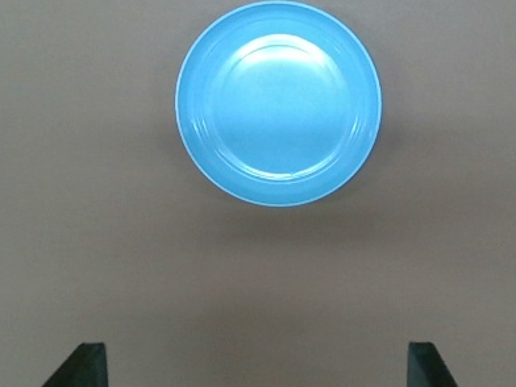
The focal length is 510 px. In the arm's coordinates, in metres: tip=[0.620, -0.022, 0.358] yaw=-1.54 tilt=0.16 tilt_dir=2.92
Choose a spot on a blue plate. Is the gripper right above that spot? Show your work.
Blue plate: pixel (281, 103)
Going straight down, the gripper lands at: (294, 137)
Gap right in the picture ≈ -0.013 m
Gap up in the picture ≈ 0.034 m
Picture right, in the arm's axes = (cos(yaw), sin(yaw)) = (cos(-1.54), sin(-1.54)) = (0.031, -1.000)
Picture up, in the arm's axes = (-sin(yaw), cos(yaw)) = (1.000, 0.031)
Move = gap right × picture right + gap up × picture up = -0.013 × (0.031, -1.000) + 0.034 × (1.000, 0.031) = (0.034, 0.014) m
Goal = tip + move = (0.620, -0.022) + (0.034, 0.014) = (0.654, -0.008) m
Length of the move = √(0.034² + 0.014²) = 0.037 m
Lined up (within 0.02 m)? 0.037 ≥ 0.02, so no
